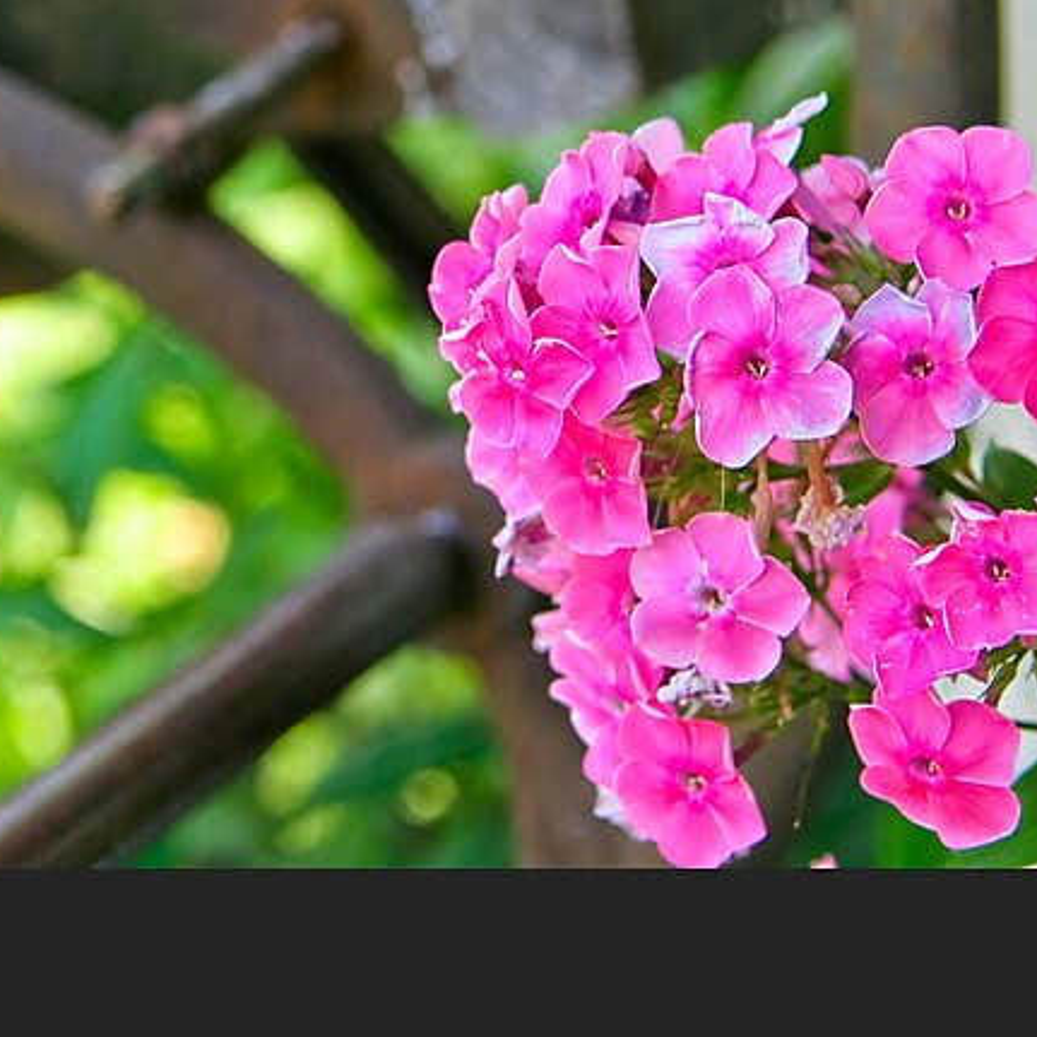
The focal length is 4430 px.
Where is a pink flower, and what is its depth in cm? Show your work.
Pixel: (761, 366)
Endpoints: (751, 270), (763, 448)
Apparent span = sqrt((763 - 751)^2 + (448 - 270)^2) = 178 px
True span: about 2.9 cm
Distance from the camera = focal length * true span / apparent span = 4430 * 2.9 / 178 = 72.2 cm
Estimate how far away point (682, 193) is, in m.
0.743
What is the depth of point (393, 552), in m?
1.077
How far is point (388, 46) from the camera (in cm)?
112.6
